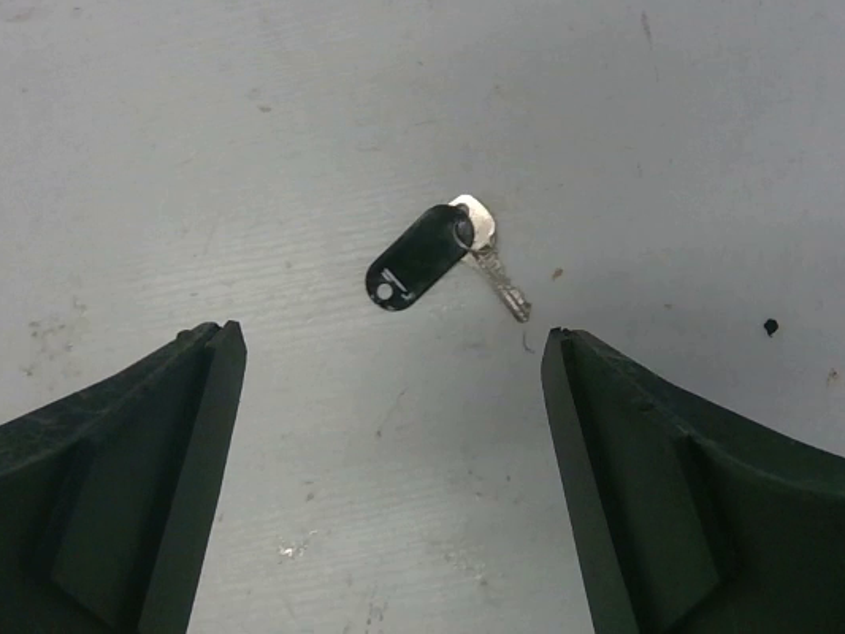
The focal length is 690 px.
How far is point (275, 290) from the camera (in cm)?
27.2
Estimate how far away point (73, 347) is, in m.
0.28
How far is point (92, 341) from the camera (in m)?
0.28
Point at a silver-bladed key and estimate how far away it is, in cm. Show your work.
Location: (485, 260)
Endpoints: (462, 195), (515, 319)
Span in pixels = √((515 − 462)² + (319 − 195)²) = 135 px
Real span ≈ 5.1 cm
Distance = focal length × real span / span in pixels = 690 × 5.1 / 135 = 26.1 cm
